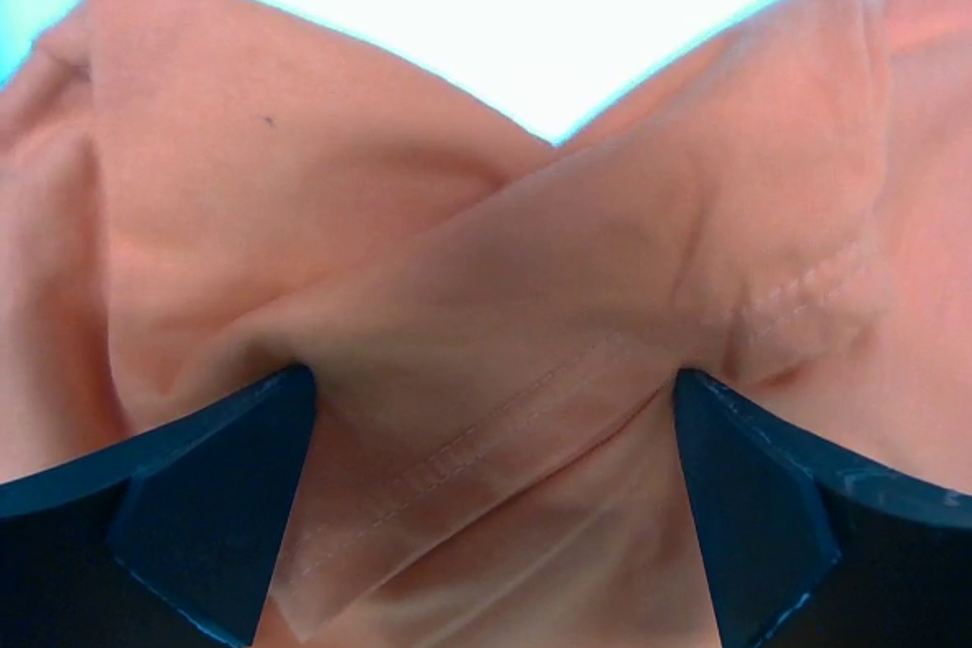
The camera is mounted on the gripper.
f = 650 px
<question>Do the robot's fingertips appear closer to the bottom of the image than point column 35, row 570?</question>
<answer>No</answer>
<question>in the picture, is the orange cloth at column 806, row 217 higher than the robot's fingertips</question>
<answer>Yes</answer>
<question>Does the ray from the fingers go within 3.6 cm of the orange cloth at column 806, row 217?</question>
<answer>No</answer>
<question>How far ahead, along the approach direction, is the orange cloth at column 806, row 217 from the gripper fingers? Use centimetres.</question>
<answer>2.2 cm</answer>
